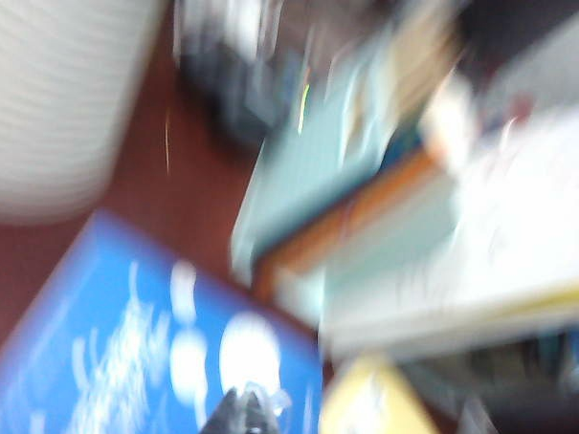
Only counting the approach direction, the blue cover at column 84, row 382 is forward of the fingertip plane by 0.10 m.
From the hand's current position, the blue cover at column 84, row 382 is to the left.
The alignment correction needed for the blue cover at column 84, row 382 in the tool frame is 0.10 m to the left and 0.11 m down.
